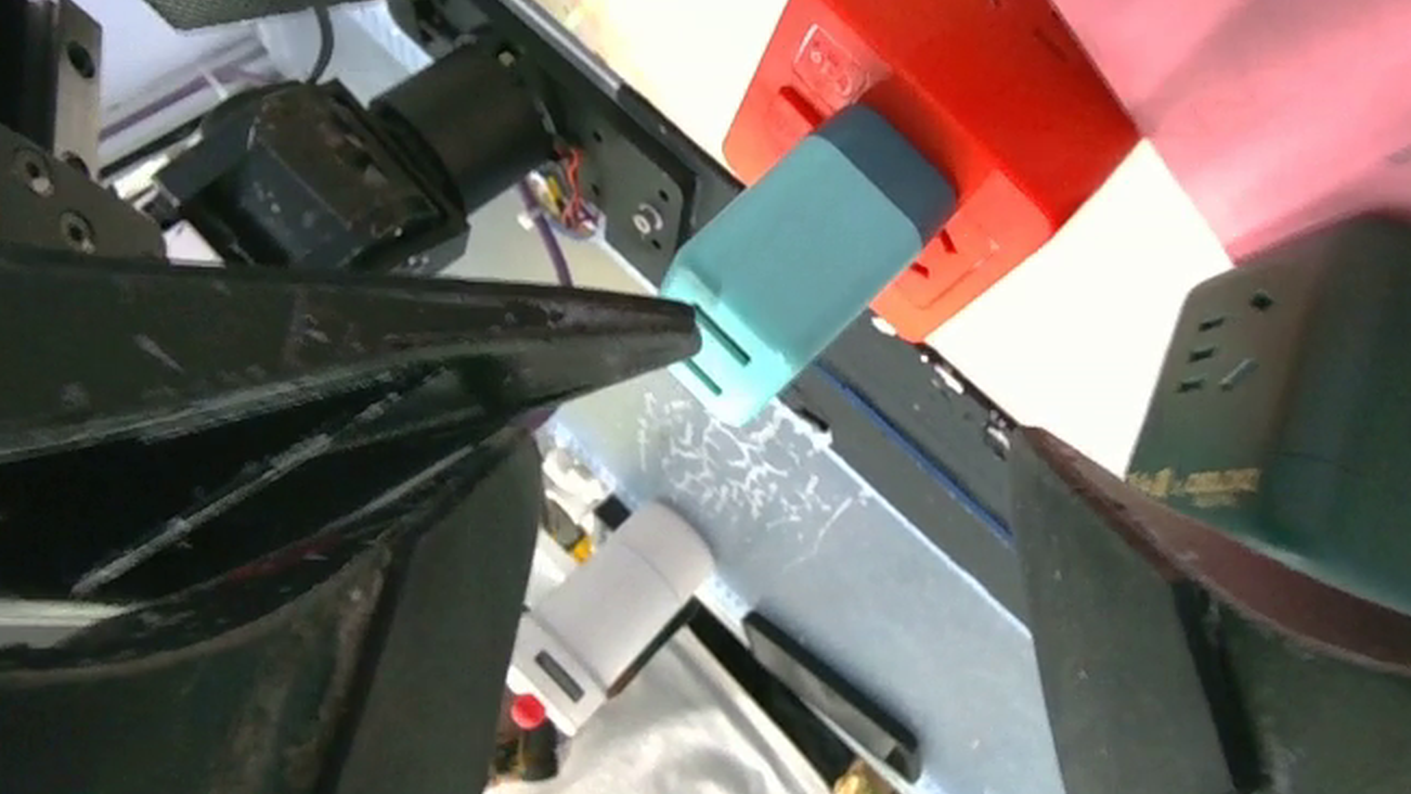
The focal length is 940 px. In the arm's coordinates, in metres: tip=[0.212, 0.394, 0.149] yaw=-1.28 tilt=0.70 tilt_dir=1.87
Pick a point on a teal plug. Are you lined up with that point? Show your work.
Teal plug: at (792, 274)
Going straight down, the gripper lands at: (941, 278)
Gap right in the image ≈ -0.007 m
Gap up in the image ≈ 0.024 m
Image right, in the arm's axes = (cos(yaw), sin(yaw)) = (cos(-1.28), sin(-1.28)) = (0.287, -0.958)
Image up, in the arm's axes = (-sin(yaw), cos(yaw)) = (0.958, 0.287)
Move = gap right × image right + gap up × image up = -0.007 × (0.287, -0.958) + 0.024 × (0.958, 0.287) = (0.021, 0.014) m
Goal = tip + move = (0.212, 0.394) + (0.021, 0.014) = (0.233, 0.408) m
Distance to move = √(0.021² + 0.014²) = 0.025 m
Lined up (within 0.02 m)? 0.025 ≥ 0.02, so no
